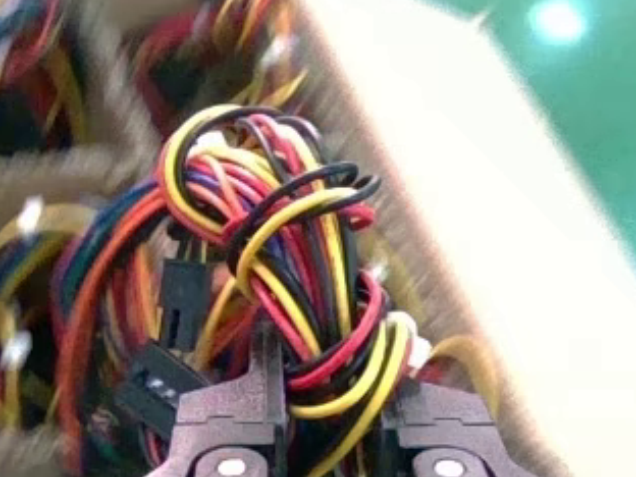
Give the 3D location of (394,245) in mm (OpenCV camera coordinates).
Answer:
(26, 3, 310)

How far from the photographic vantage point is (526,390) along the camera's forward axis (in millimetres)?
282

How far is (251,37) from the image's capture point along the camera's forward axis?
13.13 inches

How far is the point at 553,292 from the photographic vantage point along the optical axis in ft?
1.122

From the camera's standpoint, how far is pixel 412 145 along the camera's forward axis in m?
0.342

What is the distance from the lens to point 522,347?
298mm

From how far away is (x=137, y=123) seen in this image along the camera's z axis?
308 millimetres

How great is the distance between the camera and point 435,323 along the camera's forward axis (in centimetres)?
29.4

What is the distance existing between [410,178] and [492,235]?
0.041m

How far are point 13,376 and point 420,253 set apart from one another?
0.141m

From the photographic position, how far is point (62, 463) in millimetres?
228

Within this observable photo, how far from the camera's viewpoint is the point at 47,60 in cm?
32.9

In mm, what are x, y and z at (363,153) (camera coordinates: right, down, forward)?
(16, -30, 328)

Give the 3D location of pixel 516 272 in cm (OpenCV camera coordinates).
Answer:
(7.2, 1.3, 33.1)
